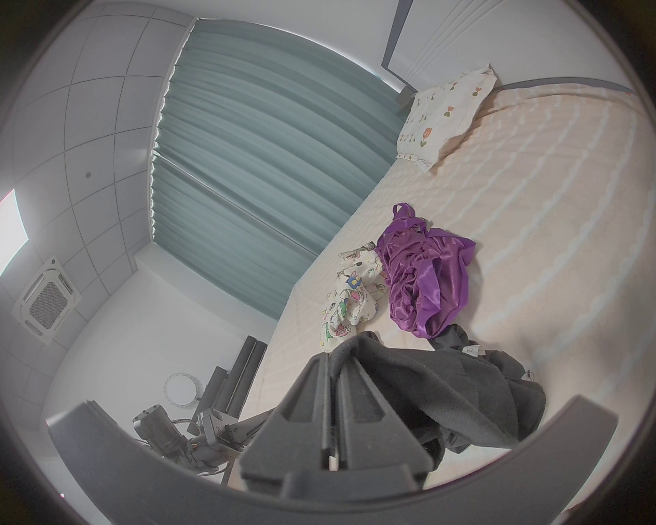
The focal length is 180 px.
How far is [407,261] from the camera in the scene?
12.24 inches

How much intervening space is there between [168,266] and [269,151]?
256.9 cm

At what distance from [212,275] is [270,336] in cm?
137.2

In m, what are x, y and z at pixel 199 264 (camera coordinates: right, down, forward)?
(-2.044, 0.030, 2.465)

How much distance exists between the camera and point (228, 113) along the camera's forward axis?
1205 mm

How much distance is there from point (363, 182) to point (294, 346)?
140.0 cm

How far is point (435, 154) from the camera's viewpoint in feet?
1.54

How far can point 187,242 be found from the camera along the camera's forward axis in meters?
2.23

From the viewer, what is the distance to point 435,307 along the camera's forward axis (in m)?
0.23

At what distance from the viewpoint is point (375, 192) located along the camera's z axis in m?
1.09

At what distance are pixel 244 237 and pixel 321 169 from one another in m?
1.23

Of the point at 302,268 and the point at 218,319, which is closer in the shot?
the point at 302,268

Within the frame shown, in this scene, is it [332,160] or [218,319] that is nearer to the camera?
[332,160]

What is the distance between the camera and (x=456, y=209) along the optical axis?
1.116ft

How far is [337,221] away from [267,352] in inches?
52.85

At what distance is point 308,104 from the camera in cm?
114.5

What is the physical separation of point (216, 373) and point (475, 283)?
2811mm

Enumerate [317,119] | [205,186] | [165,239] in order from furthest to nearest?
[165,239] → [205,186] → [317,119]

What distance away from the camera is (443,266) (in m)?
0.26

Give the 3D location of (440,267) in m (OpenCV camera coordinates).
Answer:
(0.175, 0.007, 0.244)

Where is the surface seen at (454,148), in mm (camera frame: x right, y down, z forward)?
(422, -379, 442)

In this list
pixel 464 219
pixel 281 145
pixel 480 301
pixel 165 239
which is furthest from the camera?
pixel 165 239
